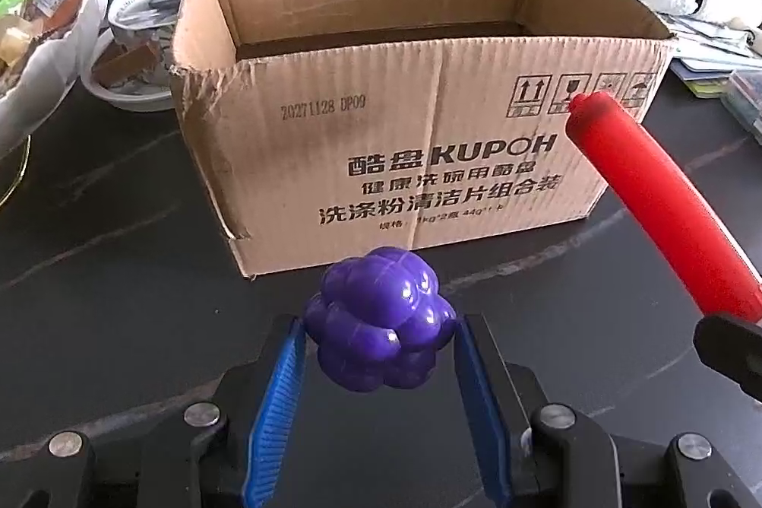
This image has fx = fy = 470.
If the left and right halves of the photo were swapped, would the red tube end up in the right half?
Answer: No
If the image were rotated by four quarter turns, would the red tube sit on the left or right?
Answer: Right
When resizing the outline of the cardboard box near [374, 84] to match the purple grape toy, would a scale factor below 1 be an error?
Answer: No
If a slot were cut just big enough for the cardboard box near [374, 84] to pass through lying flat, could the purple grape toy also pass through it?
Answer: Yes
